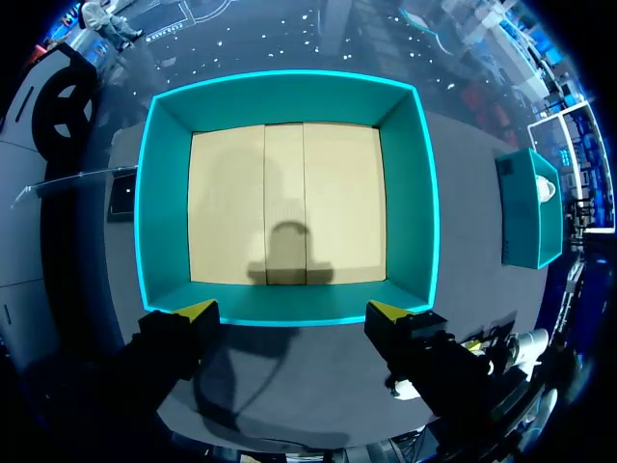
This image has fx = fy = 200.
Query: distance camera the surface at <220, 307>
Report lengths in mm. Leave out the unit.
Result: 228
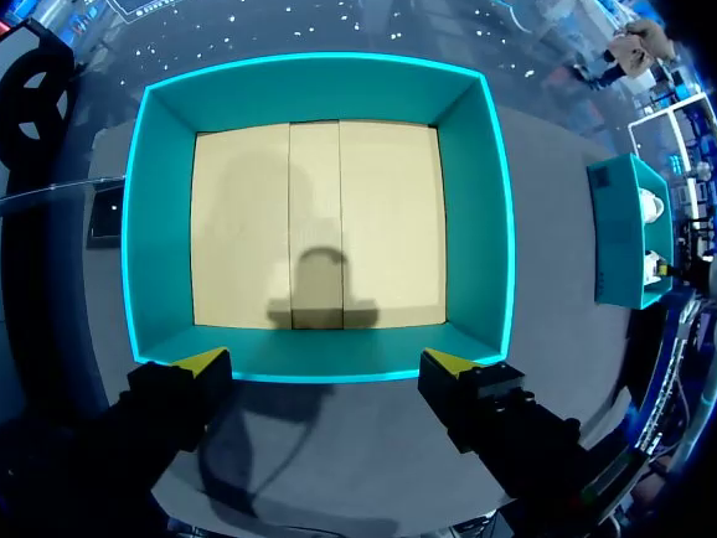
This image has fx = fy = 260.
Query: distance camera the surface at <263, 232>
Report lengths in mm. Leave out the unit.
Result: 319
